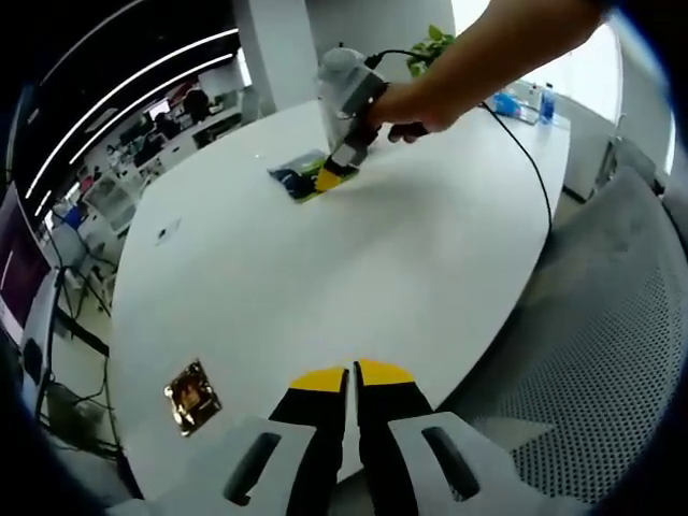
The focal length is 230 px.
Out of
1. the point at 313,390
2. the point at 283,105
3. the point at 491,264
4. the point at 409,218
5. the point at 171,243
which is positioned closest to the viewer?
the point at 313,390

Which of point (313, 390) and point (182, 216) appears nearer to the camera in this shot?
point (313, 390)

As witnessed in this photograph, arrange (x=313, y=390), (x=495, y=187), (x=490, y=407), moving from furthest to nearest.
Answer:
(x=495, y=187), (x=490, y=407), (x=313, y=390)

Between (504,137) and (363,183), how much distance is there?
0.458 metres

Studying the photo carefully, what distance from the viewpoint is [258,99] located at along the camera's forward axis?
4.956 ft

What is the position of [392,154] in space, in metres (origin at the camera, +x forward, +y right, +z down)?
(0.388, 0.083, -0.193)

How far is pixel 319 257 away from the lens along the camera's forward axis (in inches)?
9.64

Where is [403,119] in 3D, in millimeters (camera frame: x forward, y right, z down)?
(210, 60, -150)

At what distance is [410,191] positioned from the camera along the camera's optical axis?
30.2cm

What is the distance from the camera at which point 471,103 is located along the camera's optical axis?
16.8cm

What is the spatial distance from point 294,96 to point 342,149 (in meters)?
2.748

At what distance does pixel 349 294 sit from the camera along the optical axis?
0.210 meters

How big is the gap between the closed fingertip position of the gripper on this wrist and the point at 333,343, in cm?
6.0

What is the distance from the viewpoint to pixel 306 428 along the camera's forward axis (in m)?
0.056

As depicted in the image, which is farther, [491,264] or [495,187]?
[495,187]

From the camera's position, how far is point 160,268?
28.5 centimetres

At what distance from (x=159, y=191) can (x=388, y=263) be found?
2.622 feet

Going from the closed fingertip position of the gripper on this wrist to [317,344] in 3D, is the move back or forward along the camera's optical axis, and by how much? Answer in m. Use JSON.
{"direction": "forward", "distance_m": 0.057}

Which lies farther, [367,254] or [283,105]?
[283,105]

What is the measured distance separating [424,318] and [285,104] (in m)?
2.889

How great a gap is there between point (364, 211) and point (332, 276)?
10.5cm

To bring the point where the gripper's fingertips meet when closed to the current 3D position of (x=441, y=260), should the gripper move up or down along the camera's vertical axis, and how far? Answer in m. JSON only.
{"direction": "up", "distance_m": 0.048}

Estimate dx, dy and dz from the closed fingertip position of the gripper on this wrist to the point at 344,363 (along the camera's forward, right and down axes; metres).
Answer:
(0.043, 0.000, 0.033)

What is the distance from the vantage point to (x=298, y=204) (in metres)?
0.318

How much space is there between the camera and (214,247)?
289 millimetres

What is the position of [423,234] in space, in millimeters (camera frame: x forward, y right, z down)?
(245, 84, -26)

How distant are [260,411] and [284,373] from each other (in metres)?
0.040
